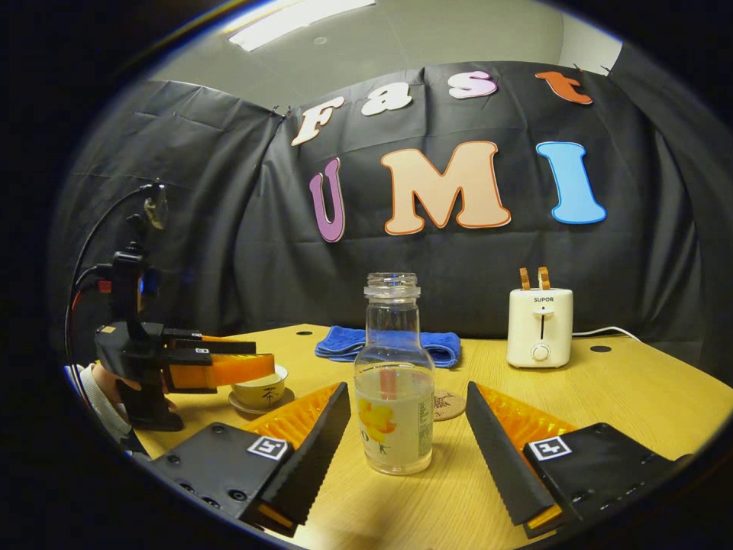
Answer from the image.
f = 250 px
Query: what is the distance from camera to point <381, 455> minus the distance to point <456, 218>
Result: About -0.551 m
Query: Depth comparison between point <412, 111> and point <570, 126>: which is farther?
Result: Point <412, 111>
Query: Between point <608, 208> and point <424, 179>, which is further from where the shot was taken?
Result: Point <424, 179>
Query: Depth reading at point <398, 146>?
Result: About 0.820 m
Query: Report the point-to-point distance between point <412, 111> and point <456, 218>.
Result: About 0.606 m
